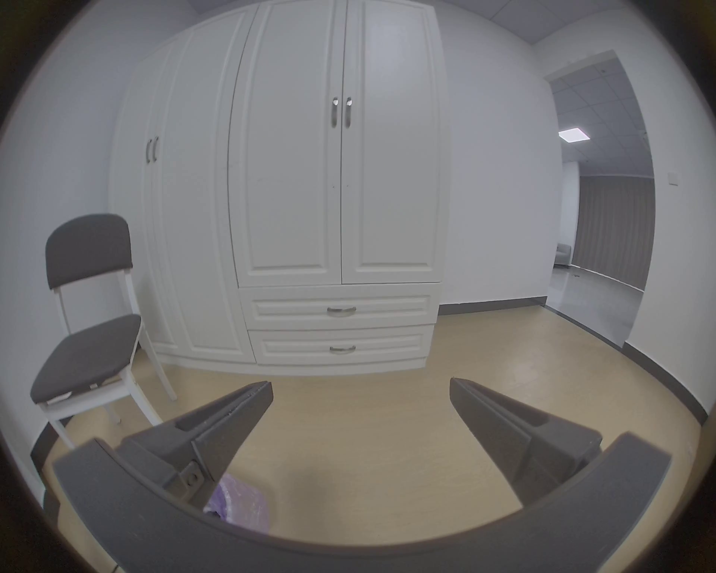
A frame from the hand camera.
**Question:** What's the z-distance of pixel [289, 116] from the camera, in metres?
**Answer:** approximately 0.501 m

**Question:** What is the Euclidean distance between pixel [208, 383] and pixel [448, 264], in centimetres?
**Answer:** approximately 159.7 cm

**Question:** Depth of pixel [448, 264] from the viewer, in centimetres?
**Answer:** approximately 129.5 cm

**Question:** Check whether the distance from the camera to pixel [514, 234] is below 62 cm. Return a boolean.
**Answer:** false

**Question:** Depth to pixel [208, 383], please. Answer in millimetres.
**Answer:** approximately 717 mm

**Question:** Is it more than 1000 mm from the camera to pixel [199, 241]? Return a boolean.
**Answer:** false

